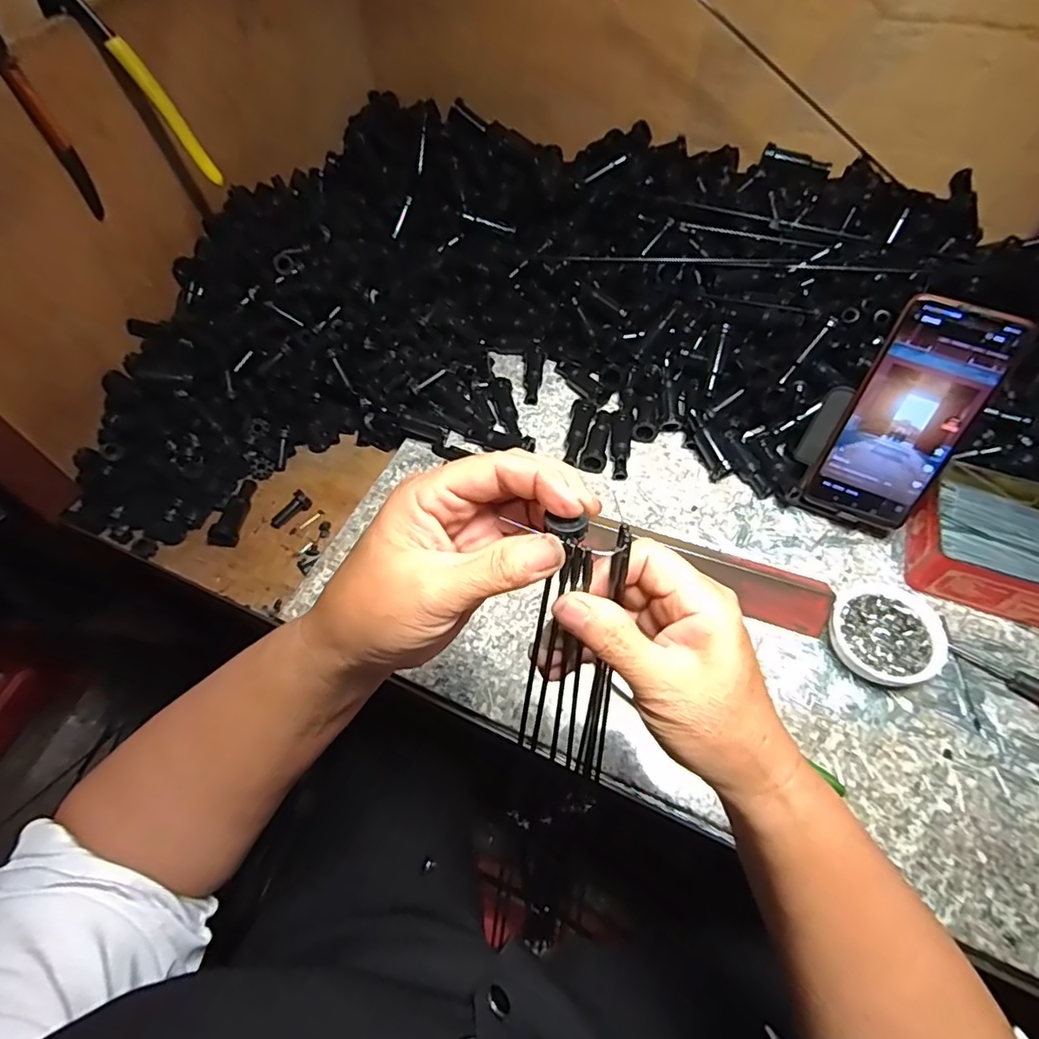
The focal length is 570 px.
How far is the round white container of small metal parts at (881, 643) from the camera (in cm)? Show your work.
Edges: (827, 636), (948, 637)
Actual size ≈ 8.8 cm
Apparent size = √((948 - 827)² + (637 - 636)²) = 121 px
Distance from the camera = focal length · actual size / apparent size = 570 · 8.8 / 121 = 41.5 cm
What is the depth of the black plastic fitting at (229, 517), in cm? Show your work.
Edges: (245, 480), (220, 547)
Actual size ≈ 6.5 cm
Apparent size = √((245 - 220)² + (547 - 480)²) = 72 px
Distance from the camera = focal length · actual size / apparent size = 570 · 6.5 / 72 = 51.5 cm
